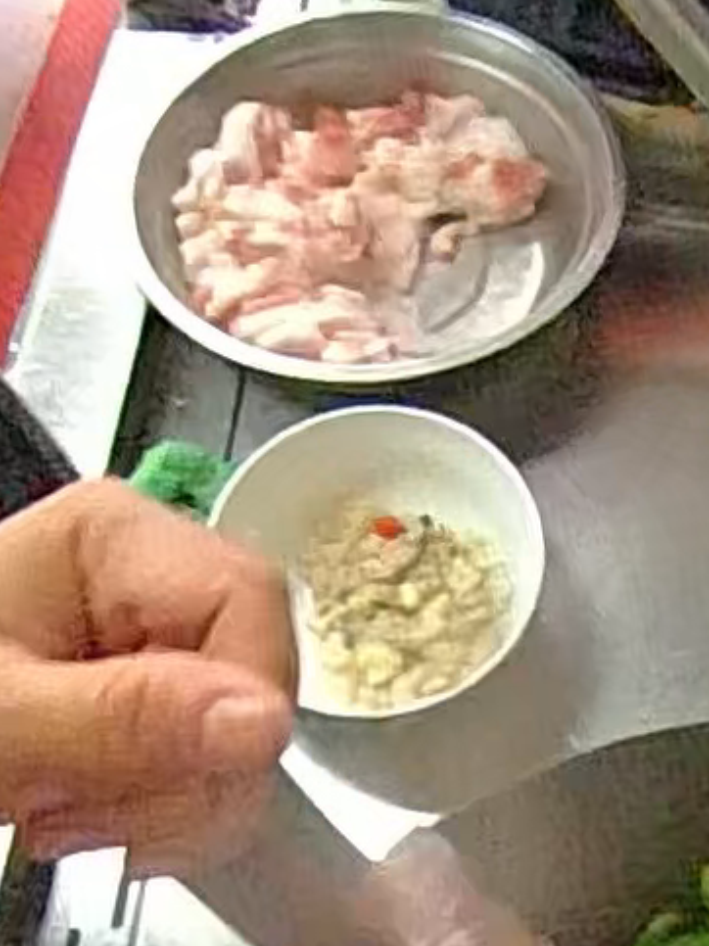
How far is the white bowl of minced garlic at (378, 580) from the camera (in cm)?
61.3
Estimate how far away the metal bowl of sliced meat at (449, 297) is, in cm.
73.5
